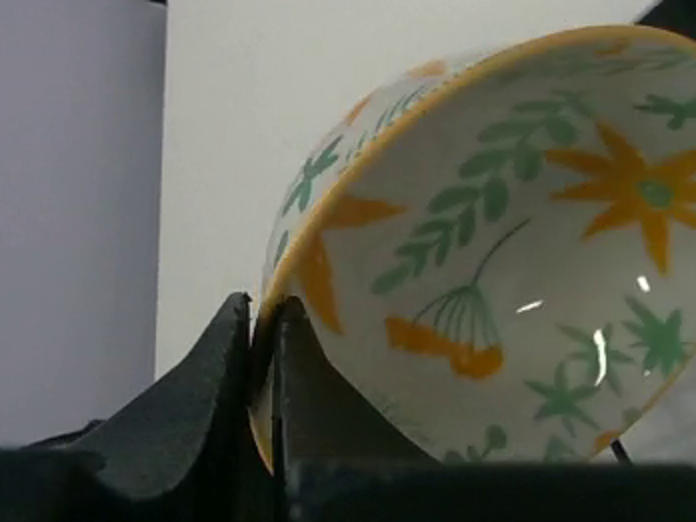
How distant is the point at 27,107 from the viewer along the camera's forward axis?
0.522 m

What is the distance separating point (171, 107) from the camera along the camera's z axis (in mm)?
528

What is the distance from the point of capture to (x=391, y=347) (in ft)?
0.585

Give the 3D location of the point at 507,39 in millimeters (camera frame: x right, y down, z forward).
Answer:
(63, -88, 308)

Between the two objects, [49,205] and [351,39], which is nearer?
[351,39]

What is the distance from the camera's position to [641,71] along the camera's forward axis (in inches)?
5.83

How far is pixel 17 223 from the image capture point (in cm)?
50.9

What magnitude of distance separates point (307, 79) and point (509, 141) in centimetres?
26.3

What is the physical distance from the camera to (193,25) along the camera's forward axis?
1.682 ft

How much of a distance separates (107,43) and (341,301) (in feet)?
1.549

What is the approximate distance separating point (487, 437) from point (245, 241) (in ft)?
0.903

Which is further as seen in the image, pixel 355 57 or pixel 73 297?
pixel 73 297

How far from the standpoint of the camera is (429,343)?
0.599 feet

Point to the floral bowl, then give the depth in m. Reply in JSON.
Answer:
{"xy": [551, 255], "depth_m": 0.183}

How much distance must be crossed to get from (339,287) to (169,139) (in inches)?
15.42

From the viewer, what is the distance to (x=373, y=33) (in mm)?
370

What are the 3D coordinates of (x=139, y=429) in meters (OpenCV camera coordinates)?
(-0.023, 0.019, 0.086)
